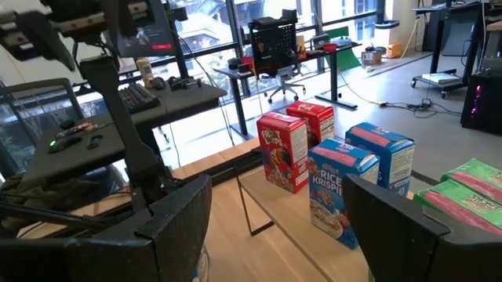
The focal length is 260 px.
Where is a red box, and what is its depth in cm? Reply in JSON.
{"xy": [281, 128], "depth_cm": 39.0}
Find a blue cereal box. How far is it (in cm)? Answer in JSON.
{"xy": [337, 159], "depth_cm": 28.5}
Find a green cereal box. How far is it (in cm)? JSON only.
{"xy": [450, 198], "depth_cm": 20.5}
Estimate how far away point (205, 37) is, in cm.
350.7
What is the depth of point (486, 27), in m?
2.229
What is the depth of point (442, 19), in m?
3.045
